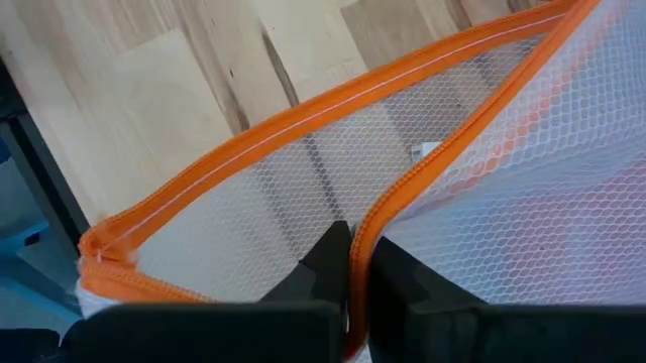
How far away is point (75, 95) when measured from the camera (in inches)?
7.23

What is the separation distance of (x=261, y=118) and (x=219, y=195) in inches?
1.98

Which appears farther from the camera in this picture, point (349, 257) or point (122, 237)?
point (122, 237)

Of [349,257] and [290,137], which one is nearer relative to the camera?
[349,257]

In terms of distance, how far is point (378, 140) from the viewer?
18.7 centimetres

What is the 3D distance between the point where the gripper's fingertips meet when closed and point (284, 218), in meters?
0.084

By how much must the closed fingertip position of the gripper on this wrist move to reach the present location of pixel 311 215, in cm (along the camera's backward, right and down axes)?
(-7.8, -1.7, 0.0)

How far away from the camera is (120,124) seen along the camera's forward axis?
185 millimetres

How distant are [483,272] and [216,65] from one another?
18.4cm

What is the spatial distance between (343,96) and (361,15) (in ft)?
0.168

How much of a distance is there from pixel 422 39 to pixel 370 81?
1.68 inches

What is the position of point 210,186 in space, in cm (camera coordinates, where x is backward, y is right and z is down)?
(-18.4, -6.3, 0.2)

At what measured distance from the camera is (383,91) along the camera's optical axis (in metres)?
0.186

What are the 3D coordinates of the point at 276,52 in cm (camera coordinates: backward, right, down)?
(-18.8, -2.7, -7.5)

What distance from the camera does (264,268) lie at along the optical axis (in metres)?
0.188

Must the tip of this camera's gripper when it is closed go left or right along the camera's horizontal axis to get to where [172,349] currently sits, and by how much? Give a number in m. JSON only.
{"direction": "left", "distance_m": 0.026}

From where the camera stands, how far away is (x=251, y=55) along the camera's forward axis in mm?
187

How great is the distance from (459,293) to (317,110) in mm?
137

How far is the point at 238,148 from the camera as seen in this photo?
0.181 meters

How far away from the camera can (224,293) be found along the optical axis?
186 mm

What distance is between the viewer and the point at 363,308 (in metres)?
0.083

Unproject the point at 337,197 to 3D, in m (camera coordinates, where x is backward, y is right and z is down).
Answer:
(-0.187, 0.009, 0.008)

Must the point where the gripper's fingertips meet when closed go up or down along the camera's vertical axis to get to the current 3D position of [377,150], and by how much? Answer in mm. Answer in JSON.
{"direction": "up", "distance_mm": 37}

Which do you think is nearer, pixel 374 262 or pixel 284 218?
pixel 374 262

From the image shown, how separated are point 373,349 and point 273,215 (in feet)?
0.384
